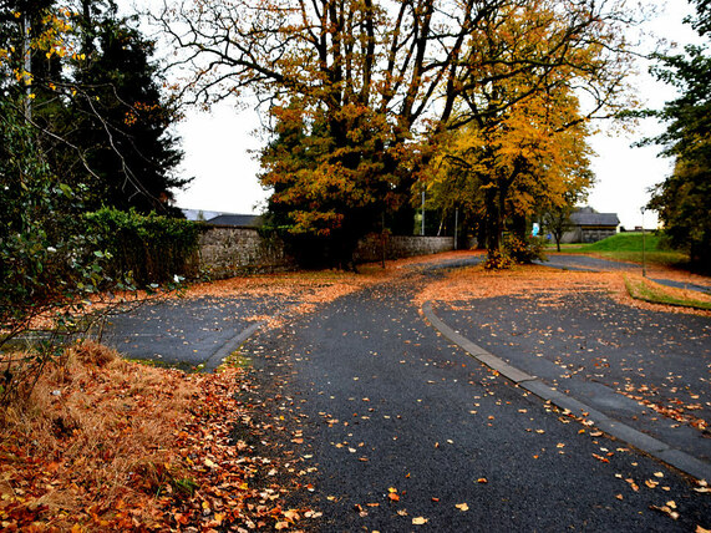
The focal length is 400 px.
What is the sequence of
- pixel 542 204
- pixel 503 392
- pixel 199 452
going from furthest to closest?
pixel 542 204
pixel 503 392
pixel 199 452

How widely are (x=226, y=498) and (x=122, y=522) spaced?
65 centimetres

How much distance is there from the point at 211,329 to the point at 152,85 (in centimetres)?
2048

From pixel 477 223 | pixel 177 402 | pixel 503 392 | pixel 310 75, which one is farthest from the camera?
pixel 477 223

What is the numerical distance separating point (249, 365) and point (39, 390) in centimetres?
276

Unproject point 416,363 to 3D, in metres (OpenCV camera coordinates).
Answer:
(0.89, 1.41, 5.93)

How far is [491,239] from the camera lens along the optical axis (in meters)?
21.8

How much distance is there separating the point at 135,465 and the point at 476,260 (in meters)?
29.5

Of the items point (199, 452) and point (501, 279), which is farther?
point (501, 279)

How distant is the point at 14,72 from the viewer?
319cm

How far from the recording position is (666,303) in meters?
10.4

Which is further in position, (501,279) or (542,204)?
(542,204)

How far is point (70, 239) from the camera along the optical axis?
11.1ft

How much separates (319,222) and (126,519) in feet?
59.1

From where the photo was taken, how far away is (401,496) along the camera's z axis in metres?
2.77

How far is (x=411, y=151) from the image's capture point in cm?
1635

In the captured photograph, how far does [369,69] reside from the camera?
17.6 m

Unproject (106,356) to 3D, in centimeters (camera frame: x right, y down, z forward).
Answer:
(-286, 104, 454)

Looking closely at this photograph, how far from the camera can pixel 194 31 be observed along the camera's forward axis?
14685 millimetres

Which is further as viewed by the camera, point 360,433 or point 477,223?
point 477,223

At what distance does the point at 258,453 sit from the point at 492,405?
8.34 ft

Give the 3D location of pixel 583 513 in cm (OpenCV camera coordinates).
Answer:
(145, 158, 263)

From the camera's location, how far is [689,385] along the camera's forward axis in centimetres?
500
